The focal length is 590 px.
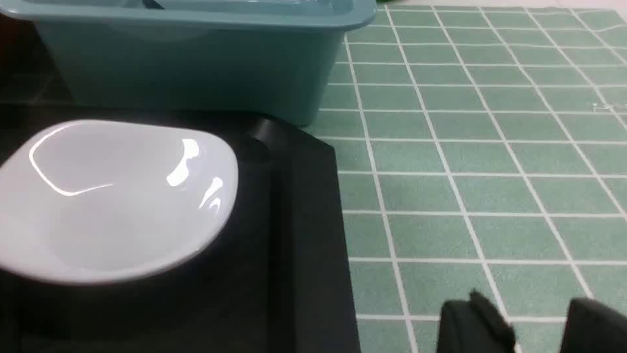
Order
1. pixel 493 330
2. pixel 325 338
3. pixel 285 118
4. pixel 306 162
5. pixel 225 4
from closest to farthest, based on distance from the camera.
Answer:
pixel 493 330
pixel 325 338
pixel 306 162
pixel 285 118
pixel 225 4

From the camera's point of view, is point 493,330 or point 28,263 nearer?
point 493,330

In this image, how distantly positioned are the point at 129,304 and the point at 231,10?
43.1cm

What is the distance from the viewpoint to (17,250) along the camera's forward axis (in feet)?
0.984

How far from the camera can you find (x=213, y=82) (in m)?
0.434

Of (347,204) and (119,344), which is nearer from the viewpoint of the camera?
(119,344)

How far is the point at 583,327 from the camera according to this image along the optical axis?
0.097 meters

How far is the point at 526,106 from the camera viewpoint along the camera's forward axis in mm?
556

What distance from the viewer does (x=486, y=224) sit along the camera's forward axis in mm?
401

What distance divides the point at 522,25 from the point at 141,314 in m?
0.613

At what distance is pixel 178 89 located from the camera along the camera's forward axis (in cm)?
43.8

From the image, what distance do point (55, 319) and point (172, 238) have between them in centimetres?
7.4

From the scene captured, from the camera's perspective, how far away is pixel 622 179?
0.463m

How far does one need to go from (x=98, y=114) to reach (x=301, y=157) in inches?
6.71

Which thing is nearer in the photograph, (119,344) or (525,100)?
(119,344)

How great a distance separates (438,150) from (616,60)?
1.059 ft

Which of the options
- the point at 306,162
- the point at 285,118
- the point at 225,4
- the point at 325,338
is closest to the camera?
the point at 325,338

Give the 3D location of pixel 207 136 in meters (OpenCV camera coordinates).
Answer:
(-0.069, -0.026, 0.390)

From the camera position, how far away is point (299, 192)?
0.339 meters

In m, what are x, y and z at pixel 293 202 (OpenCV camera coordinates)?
(-0.011, 0.014, 0.333)

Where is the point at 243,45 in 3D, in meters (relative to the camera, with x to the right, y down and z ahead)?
(-0.047, -0.088, 0.402)

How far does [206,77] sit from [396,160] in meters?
0.156

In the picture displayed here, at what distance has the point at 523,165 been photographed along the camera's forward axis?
470mm
